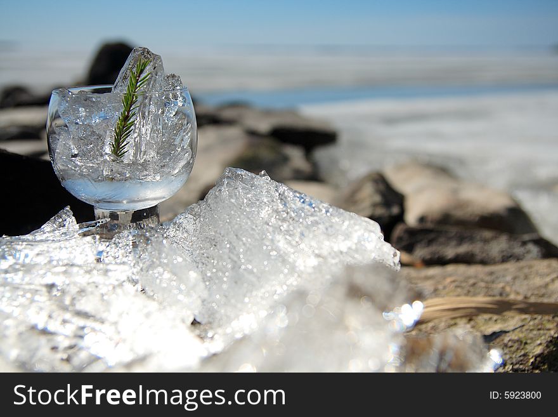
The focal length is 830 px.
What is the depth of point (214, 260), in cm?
44.3
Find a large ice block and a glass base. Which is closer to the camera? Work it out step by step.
Large ice block: at (267, 248), depth ≈ 43.9 cm
Glass base: at (126, 220), depth ≈ 50.5 cm
Comparison: 43.9 < 50.5
Answer: large ice block
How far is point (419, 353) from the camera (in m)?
0.420
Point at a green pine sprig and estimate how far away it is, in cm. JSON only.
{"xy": [129, 110], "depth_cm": 47.8}
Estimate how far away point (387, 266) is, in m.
0.441
